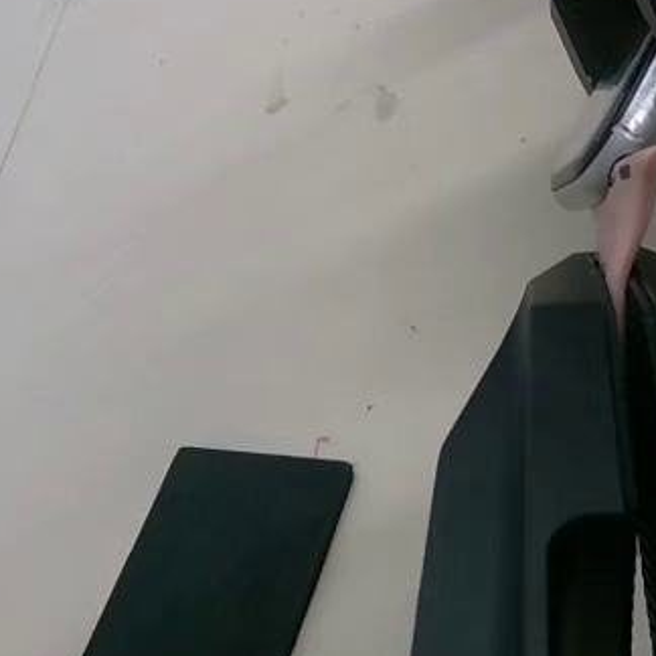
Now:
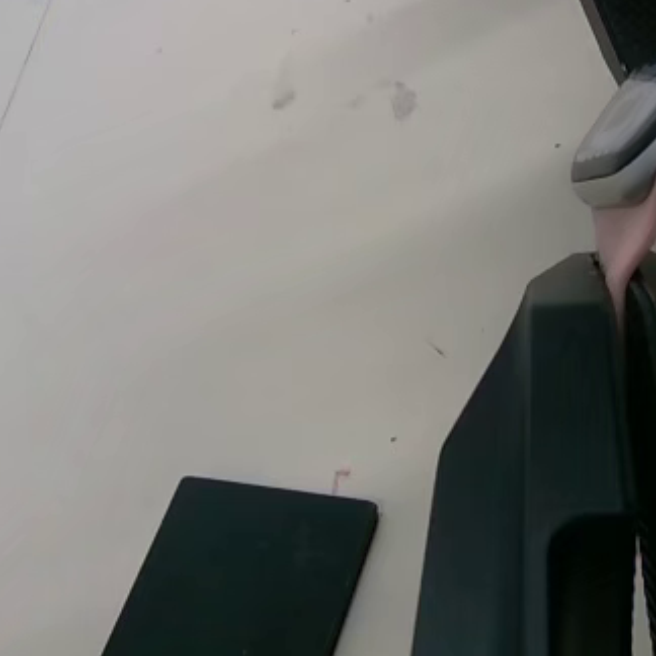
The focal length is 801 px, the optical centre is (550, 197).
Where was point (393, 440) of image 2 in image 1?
[370, 410]
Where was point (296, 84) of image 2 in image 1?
[289, 92]
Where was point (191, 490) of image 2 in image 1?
[186, 460]
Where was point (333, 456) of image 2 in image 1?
[315, 426]
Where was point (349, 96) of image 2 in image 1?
[337, 101]
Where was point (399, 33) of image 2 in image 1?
[384, 42]
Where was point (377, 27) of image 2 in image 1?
[364, 37]
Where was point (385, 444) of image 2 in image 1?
[362, 414]
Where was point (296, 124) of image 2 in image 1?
[288, 129]
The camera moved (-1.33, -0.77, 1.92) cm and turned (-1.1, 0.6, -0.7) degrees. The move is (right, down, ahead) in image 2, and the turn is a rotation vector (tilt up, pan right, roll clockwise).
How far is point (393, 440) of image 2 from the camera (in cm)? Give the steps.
Match in image 1: (370, 410)
Lens distortion: small
Without the rotation = (370, 410) rotated by (1.1, -0.6, 0.7) degrees = (360, 392)
Parallax in y = 392 - 440 = -48 px
Pixels from centre = 392 - 197 = 195 px
Depth = (focal length · move down - pixels from centre · move ahead) / parallax = (801 · (-0.77) - 195 · 1.92) / (-48) = (-616.77 - 374.4) / (-48) = -991.17 / (-48) = 20.6 cm
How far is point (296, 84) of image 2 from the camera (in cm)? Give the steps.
Match in image 1: (289, 92)
Lens distortion: small
Without the rotation = (289, 92) rotated by (1.1, -0.6, 0.7) degrees = (280, 73)
Parallax in x = 280 - 296 = -16 px
Pixels from centre = 280 - 550 = -270 px
Depth = (focal length · move right - pixels from centre · move ahead) / parallax = (801 · (-1.33) - (-270) · 1.92) / (-16) = (-1065.33 - (-518.4)) / (-16) = -546.93 / (-16) = 34.2 cm
